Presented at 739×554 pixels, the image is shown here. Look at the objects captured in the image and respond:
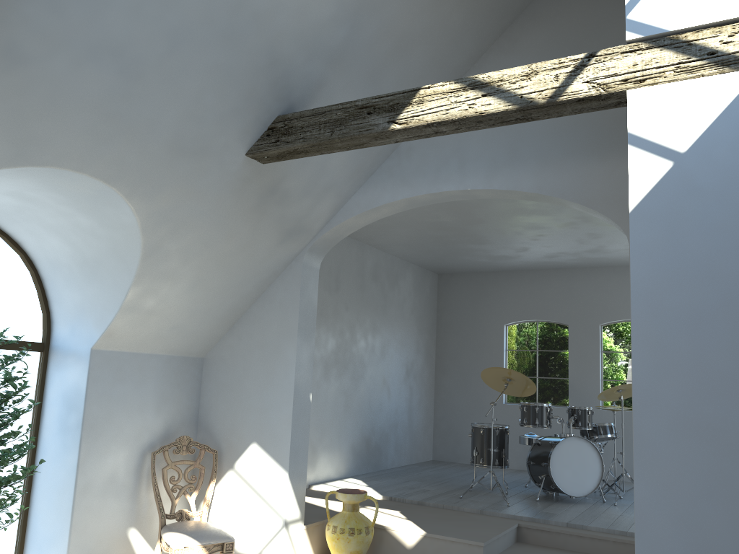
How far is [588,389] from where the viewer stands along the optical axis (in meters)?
9.00

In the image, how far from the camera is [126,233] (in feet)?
13.9

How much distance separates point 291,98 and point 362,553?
11.7ft

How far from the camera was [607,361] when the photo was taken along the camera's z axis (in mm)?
9041

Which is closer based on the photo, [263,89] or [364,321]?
[263,89]

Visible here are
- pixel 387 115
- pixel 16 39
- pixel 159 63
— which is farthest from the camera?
pixel 387 115

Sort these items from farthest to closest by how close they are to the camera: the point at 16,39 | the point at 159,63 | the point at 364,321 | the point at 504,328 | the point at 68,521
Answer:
1. the point at 504,328
2. the point at 364,321
3. the point at 68,521
4. the point at 159,63
5. the point at 16,39

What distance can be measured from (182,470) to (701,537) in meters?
4.18

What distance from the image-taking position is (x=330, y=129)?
3885 mm

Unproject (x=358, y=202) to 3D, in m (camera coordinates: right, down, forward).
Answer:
(-0.09, -0.61, 5.21)

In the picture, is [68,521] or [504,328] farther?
[504,328]

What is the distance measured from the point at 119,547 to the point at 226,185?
9.56 feet

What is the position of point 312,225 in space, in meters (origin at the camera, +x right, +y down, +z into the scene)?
(-0.46, -0.42, 5.23)

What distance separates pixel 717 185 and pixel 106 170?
3.15 metres

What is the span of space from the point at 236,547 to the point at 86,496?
1.29 meters

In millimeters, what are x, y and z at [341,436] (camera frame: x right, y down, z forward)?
(-335, 1926, 7713)

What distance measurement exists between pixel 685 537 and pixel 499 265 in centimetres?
699

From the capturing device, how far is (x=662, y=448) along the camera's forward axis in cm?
271

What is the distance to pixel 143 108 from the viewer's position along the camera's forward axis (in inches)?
138

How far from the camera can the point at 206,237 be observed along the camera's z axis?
4.58 metres

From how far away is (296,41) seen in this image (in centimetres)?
376

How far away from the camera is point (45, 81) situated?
307 cm
